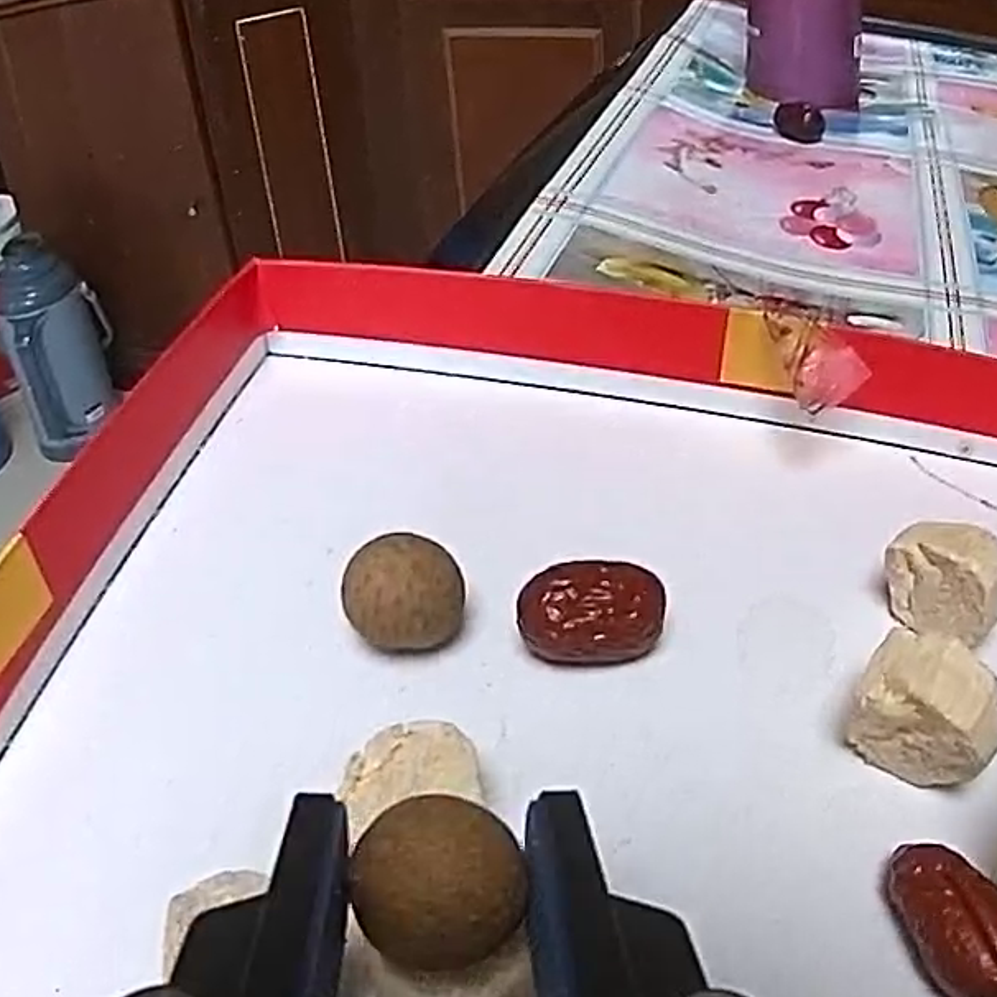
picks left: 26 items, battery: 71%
Figure out the length of the red date located at [586, 612].
2.8 centimeters
From this vantage point, how far off is the small dark fruit located at [800, 119]?
41.4 centimeters
I need the width of the red date located at [586, 612].
2.0 centimeters
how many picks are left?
26 items
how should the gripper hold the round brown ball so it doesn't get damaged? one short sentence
Grip it gently around its middle with just enough force to stop it slipping.
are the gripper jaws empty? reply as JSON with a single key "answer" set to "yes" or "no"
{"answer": "no"}
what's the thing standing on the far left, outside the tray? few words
a blue-grey flask with a handle
